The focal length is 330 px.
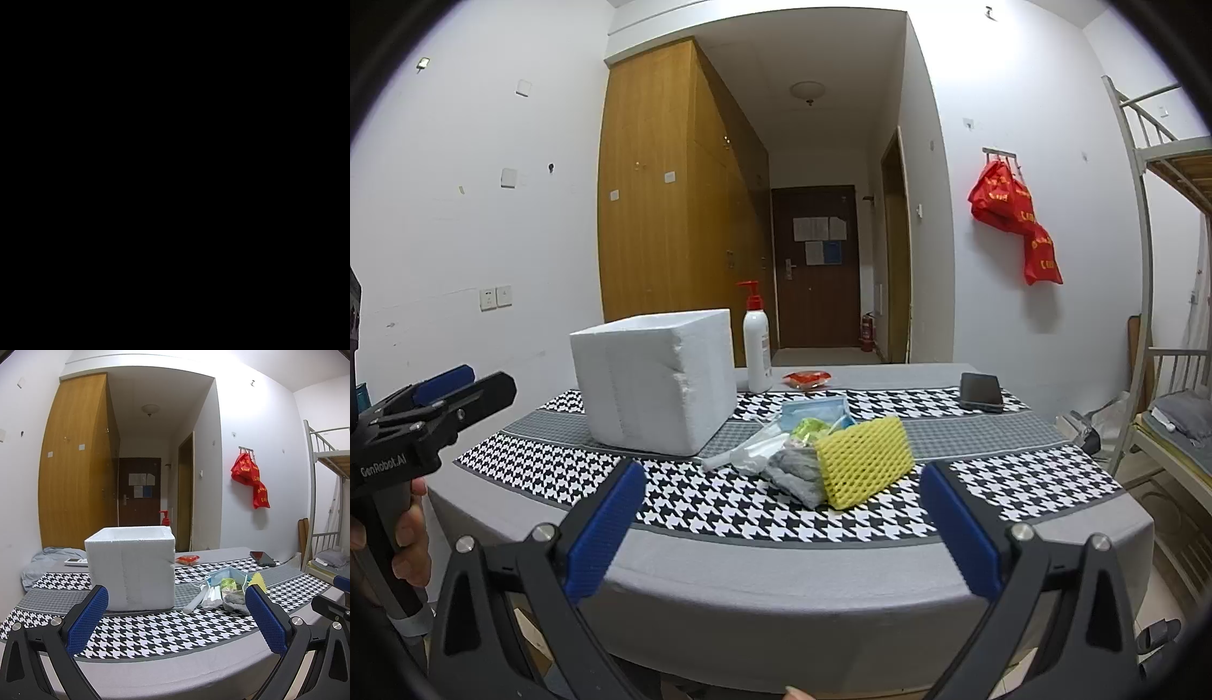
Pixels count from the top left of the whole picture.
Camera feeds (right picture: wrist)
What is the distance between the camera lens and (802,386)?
0.59 metres

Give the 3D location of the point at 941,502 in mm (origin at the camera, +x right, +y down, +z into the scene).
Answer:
(51, 43, 90)

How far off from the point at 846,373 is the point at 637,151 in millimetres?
1704

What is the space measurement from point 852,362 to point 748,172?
7.177 ft

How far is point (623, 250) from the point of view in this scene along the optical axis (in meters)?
1.60

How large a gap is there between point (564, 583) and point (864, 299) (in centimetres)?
414.0

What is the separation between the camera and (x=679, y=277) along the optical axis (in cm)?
159.7

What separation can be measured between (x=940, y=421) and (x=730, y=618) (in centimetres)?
38.0

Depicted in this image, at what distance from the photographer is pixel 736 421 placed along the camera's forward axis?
48.8 centimetres

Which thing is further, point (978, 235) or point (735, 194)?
point (735, 194)

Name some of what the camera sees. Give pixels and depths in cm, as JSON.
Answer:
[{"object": "houndstooth cloth", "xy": [727, 517], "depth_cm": 28.1}]

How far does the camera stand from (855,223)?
370.2 cm

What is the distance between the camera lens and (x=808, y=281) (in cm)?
399.3

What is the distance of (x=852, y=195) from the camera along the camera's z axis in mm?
3608

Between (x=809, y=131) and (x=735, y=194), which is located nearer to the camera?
(x=735, y=194)

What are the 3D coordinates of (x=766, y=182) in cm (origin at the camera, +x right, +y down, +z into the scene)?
(-17.5, -221.6, 354.2)

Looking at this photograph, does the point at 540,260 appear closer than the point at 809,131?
Yes

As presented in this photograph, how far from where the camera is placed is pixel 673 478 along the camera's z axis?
1.133 ft
